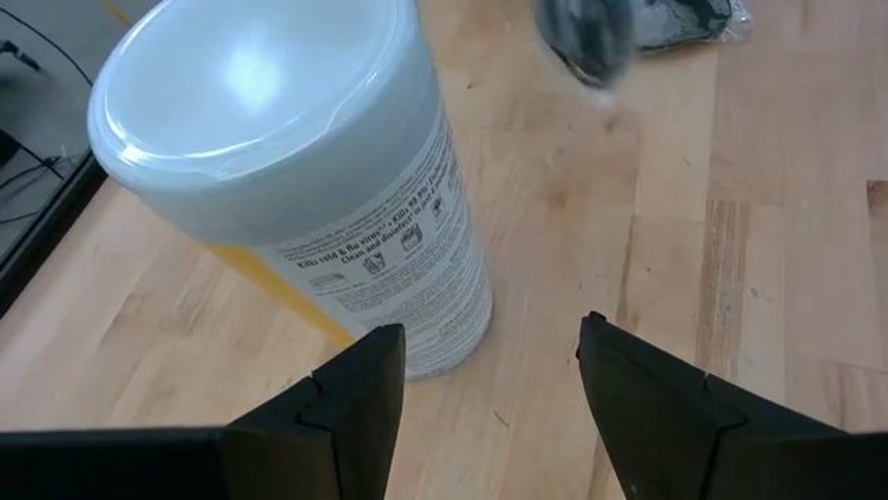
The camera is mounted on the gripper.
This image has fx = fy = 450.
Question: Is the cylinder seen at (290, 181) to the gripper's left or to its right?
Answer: Left.

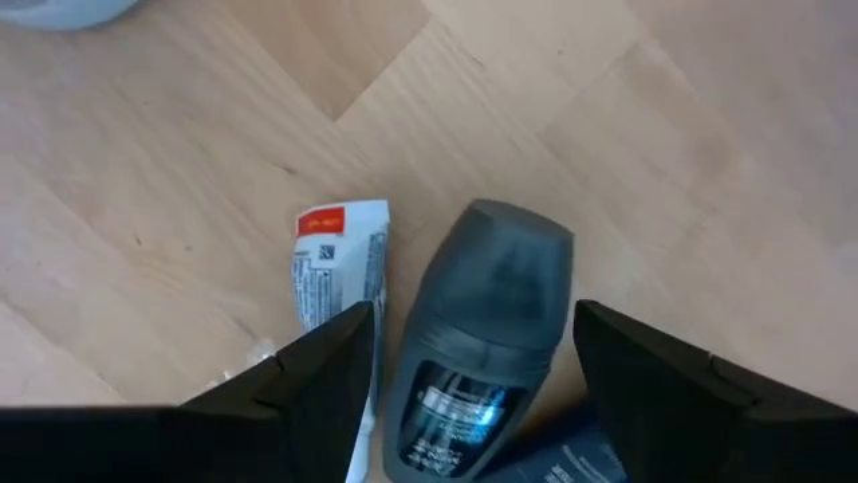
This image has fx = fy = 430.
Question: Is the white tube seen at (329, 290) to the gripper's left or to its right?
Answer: Left.

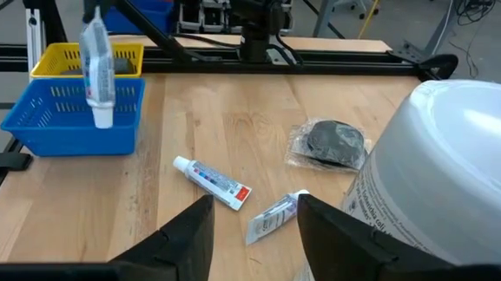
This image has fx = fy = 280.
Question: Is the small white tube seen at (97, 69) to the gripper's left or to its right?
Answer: Left.

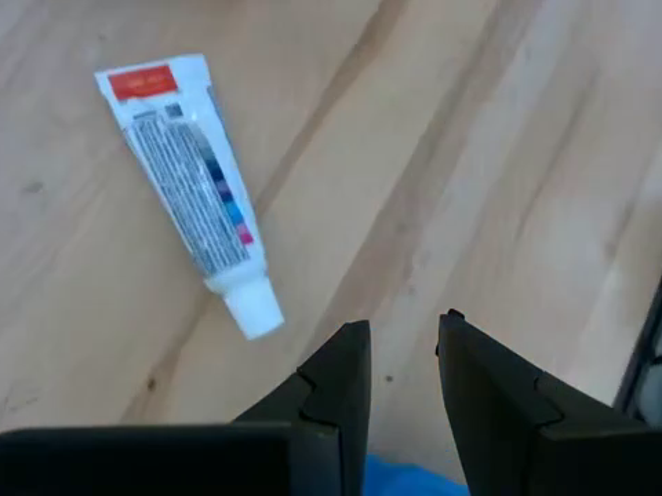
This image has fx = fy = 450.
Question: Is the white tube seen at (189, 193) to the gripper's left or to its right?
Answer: Left.

